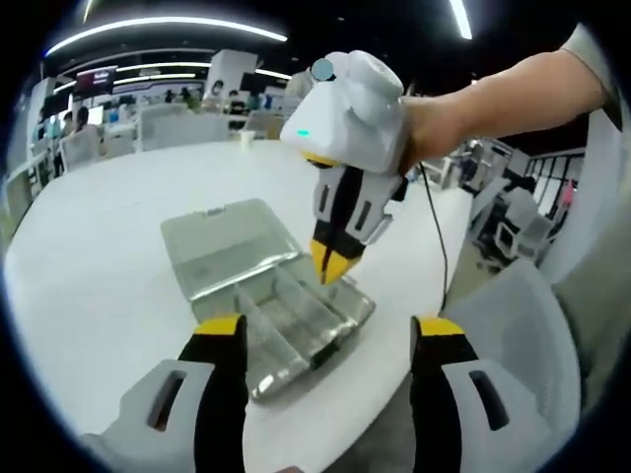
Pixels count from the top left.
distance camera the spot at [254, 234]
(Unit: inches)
About 11.0 inches.
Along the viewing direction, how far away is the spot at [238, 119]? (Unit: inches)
About 98.1 inches.
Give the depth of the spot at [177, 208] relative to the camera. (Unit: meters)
About 0.371 meters.
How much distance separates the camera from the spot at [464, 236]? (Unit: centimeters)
About 58.1 centimeters.
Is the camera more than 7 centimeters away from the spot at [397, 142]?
Yes.
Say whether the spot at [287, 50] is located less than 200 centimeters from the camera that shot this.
No.
